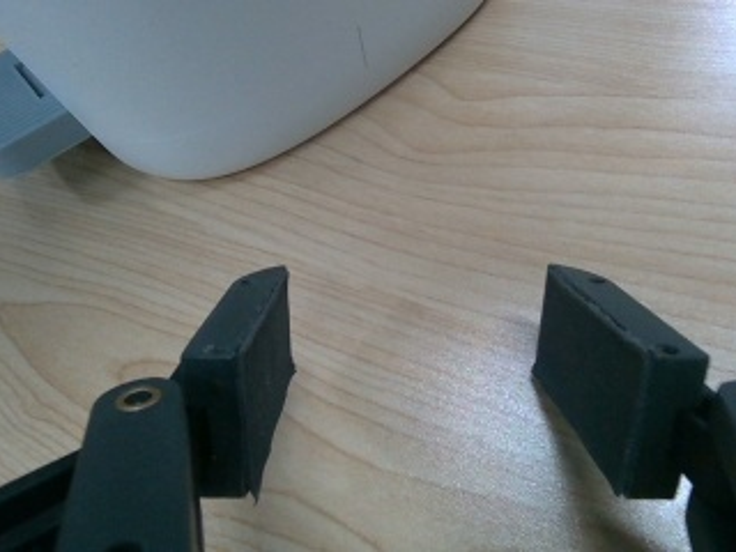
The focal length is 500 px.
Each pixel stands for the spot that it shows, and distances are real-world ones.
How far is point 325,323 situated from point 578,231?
6.7 cm

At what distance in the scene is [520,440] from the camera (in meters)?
0.101

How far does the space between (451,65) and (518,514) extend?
13.9cm

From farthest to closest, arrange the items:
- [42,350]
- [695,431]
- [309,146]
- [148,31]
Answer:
[309,146], [42,350], [148,31], [695,431]

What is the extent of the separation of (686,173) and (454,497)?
9.9cm

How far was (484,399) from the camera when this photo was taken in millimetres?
107

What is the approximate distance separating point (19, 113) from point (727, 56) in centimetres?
21.4

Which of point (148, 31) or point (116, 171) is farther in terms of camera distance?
point (116, 171)

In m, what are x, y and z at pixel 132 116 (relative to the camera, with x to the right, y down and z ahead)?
(-0.064, -0.044, 0.136)

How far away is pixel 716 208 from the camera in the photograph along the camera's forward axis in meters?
0.119

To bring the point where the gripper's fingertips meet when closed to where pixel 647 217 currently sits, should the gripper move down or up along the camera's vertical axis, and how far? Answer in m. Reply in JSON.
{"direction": "up", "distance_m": 0.023}

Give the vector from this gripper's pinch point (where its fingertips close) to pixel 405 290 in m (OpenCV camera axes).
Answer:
(0.000, -0.005, 0.013)

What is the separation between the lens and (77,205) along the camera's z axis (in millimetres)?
172

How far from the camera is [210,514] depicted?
0.346 ft

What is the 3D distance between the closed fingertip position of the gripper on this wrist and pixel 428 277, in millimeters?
17

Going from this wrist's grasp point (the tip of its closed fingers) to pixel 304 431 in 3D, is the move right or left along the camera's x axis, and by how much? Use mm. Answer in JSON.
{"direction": "left", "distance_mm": 24}

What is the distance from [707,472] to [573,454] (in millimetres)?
37

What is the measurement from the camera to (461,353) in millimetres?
113

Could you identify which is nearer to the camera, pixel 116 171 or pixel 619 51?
pixel 619 51

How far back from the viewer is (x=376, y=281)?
12.9cm

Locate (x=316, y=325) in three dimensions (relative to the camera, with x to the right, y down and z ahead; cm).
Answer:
(-1.3, 1.2, 12.5)

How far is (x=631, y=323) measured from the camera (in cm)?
7.0

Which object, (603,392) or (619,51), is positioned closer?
(603,392)

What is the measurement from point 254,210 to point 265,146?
0.066ft

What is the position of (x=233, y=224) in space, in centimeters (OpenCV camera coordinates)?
(-4.1, -1.6, 15.1)

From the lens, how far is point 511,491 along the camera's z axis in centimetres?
9.6

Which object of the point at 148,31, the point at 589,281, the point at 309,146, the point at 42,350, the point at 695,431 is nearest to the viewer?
the point at 695,431
